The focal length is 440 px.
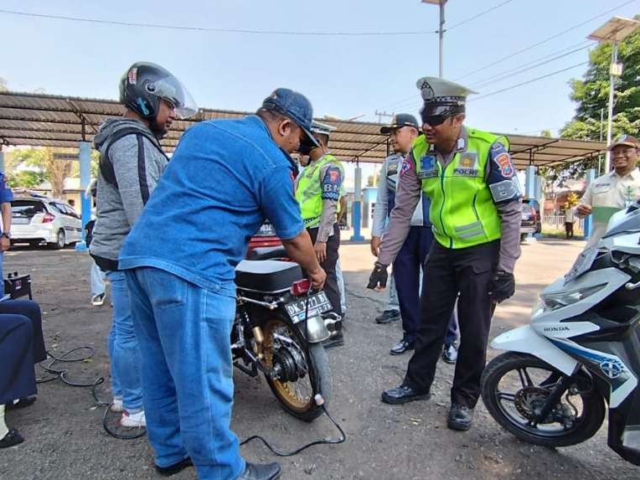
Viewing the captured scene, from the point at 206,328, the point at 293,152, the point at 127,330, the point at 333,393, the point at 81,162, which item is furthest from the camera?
the point at 81,162

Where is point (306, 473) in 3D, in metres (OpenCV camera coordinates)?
(-0.07, 1.14, 2.16)

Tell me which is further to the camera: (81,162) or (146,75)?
(81,162)

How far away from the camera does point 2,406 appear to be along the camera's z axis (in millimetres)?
2348

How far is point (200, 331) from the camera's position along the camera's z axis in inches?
68.8

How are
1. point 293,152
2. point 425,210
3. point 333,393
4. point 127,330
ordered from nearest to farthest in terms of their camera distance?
point 293,152
point 127,330
point 333,393
point 425,210

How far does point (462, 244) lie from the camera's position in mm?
2526

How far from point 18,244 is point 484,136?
14461 millimetres

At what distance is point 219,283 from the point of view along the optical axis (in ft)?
5.84

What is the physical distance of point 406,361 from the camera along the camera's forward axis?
3.65 meters

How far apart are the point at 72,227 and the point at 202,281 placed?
14.2 m

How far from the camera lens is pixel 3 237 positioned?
14.6 ft

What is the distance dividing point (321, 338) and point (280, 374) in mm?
367

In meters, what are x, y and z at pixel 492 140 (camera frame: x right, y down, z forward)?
(0.98, -0.56, 2.49)

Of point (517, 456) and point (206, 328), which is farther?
point (517, 456)

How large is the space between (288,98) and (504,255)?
1438 millimetres

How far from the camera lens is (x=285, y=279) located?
2.66 metres

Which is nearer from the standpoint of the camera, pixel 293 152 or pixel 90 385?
pixel 293 152

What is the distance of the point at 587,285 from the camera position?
80.5 inches

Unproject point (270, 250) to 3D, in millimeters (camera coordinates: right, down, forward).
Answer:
(-337, 76, 3083)

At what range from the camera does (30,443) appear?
7.93 feet

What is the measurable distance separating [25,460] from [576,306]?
280cm

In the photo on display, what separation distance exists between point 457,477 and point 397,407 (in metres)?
0.76
